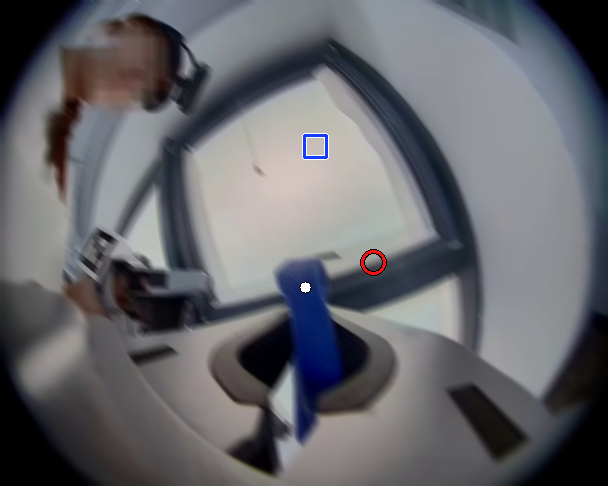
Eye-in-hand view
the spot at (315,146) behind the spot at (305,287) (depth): 33.4 cm
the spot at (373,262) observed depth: 34.3 cm
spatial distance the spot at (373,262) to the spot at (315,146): 37.9 cm
